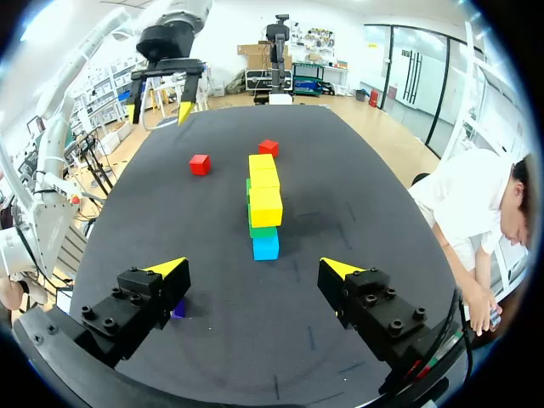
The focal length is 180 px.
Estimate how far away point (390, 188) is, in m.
0.304
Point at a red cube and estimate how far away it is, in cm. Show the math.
Location: (269, 146)
Edge pixels: (258, 145), (278, 150)
Size in the image = √((278 - 258)² + (150 - 145)²) = 21 px
Actual size ≈ 4.2 cm
Depth = focal length × actual size / size in the image = 180 × 4.2 / 21 = 36.0 cm
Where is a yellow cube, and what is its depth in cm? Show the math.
Location: (265, 200)
Edge pixels: (266, 188), (266, 226)
Size in the image = 226 - 188 = 38 px
Actual size ≈ 3.9 cm
Depth = focal length × actual size / size in the image = 180 × 3.9 / 38 = 18.5 cm
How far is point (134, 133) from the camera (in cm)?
248.3
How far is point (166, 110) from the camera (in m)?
3.043
